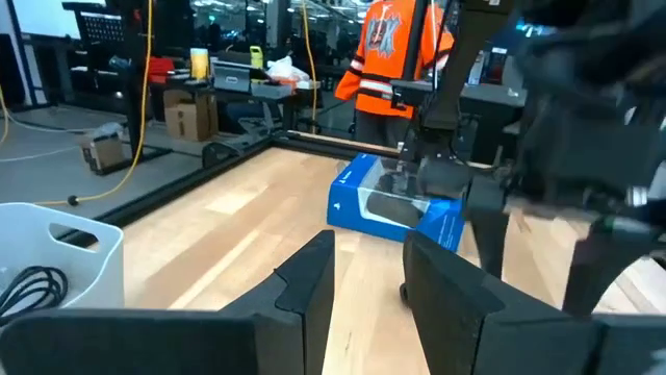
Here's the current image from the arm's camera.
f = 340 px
To reach the flat blue box at [395, 203], the hand has to go right.
The approach-axis offset between the TCP and the flat blue box at [395, 203] is 32.6 centimeters.
